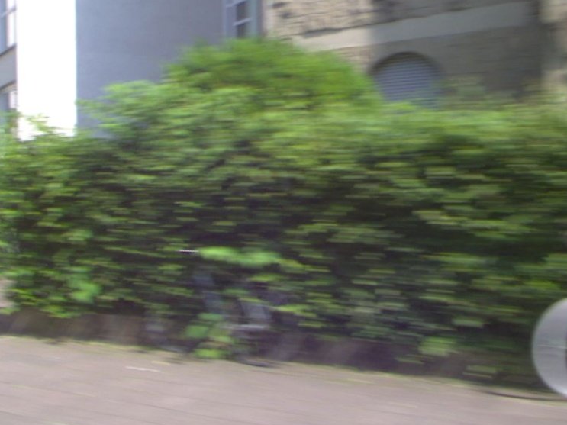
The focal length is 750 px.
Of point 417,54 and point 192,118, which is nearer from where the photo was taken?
point 192,118

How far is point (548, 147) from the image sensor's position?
18.4ft

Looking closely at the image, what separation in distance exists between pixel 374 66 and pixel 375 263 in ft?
22.8

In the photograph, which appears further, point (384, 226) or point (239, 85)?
point (239, 85)

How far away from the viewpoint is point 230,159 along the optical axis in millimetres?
6945

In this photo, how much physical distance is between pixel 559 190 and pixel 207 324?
3.04 metres

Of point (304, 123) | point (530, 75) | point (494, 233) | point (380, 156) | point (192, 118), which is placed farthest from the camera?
point (530, 75)

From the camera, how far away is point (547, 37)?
1140cm

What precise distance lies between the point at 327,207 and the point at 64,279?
3.13m

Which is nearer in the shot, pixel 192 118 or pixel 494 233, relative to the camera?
pixel 494 233

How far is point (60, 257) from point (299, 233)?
9.43 feet

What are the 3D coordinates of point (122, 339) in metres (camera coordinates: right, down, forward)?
(-1.65, 1.25, 7.54)

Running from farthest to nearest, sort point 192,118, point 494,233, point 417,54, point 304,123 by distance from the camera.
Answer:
point 417,54 → point 304,123 → point 192,118 → point 494,233

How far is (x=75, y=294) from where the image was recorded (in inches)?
315

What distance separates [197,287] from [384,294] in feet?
5.57

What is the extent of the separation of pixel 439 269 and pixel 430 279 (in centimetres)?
11

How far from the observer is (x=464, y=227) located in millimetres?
5962

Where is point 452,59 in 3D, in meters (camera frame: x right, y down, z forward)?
(2.64, -2.31, 12.05)

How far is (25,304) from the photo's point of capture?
26.8ft

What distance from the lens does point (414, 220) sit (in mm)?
6129

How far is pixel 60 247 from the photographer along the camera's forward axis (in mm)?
7909

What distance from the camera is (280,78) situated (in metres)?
8.16

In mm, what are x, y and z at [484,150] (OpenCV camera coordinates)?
(1542, -462, 5943)
